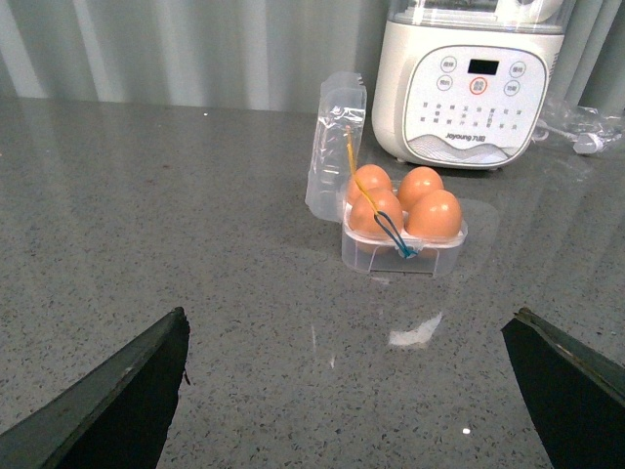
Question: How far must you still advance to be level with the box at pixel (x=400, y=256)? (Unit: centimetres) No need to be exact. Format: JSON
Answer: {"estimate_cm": 18}

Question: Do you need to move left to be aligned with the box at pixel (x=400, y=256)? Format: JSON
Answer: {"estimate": false}

